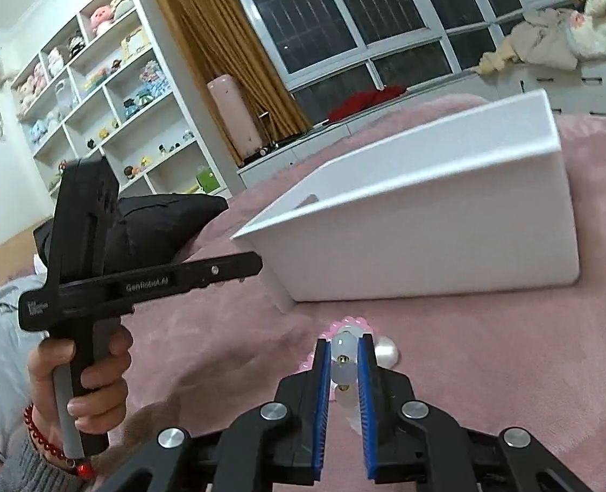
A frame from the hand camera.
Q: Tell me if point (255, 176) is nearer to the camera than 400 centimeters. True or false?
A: true
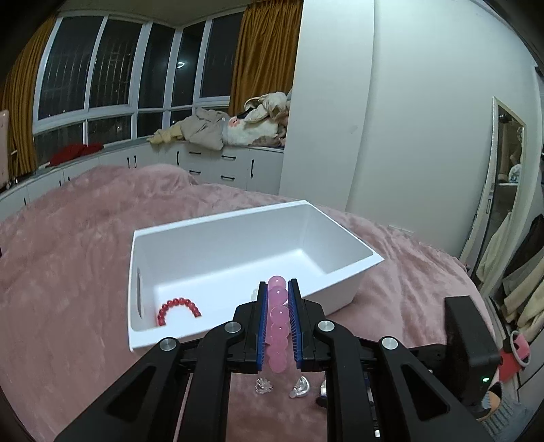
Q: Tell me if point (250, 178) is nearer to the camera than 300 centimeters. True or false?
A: true
